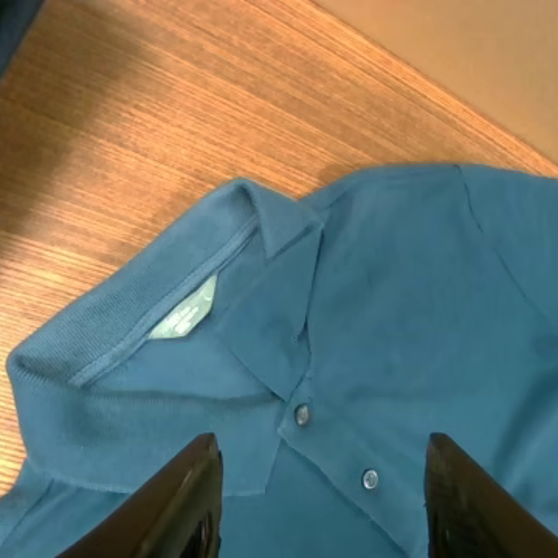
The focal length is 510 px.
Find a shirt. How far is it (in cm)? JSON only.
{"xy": [428, 310], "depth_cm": 35.5}
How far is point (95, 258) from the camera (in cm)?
26.9
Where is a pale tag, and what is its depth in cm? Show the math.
Pixel: (191, 310)
Edges: (163, 339), (214, 287)
Apparent span = √((214 − 163)² + (339 − 287)²) = 73 px
Actual span ≈ 4.0 cm
Distance from the camera = focal length × actual span ÷ apparent span = 510 × 4.0 ÷ 73 = 27.9 cm
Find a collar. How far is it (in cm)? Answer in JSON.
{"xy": [101, 436], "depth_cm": 24.6}
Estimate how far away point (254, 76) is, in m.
0.338
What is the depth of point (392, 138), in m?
0.380
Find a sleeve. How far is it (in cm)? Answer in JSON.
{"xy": [552, 219], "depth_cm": 43.1}
